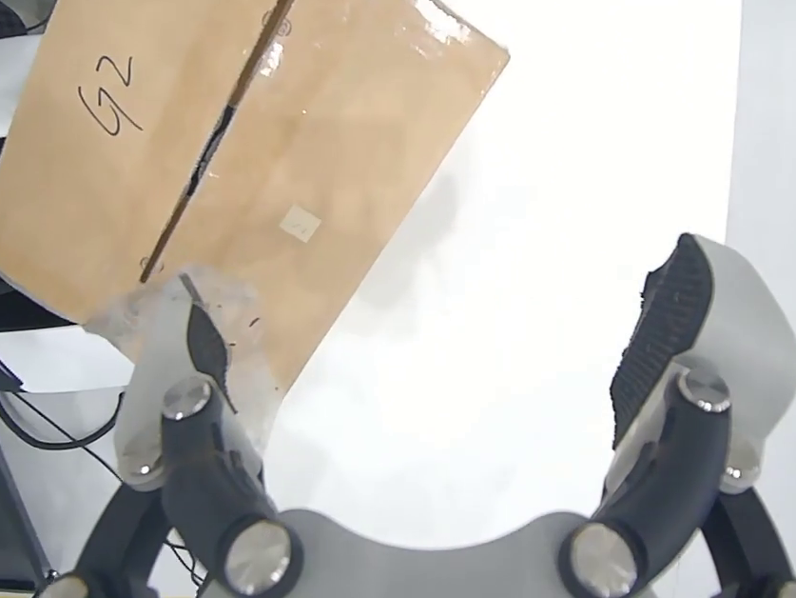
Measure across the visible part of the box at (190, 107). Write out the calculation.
Actual span: about 23.4 cm
Edges: (52, 17), (390, 238)
Apparent span = sqrt((390 - 52)^2 + (238 - 17)^2) = 404 px
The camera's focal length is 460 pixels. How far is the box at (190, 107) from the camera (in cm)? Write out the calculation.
Depth = focal length * actual span / apparent span = 460 * 23.4 / 404 = 26.6 cm
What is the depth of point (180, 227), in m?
0.286
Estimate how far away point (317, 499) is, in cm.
55.2
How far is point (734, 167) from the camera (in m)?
1.096
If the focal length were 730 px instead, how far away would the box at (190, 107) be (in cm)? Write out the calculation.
Depth = focal length * actual span / apparent span = 730 * 23.4 / 404 = 42.3 cm
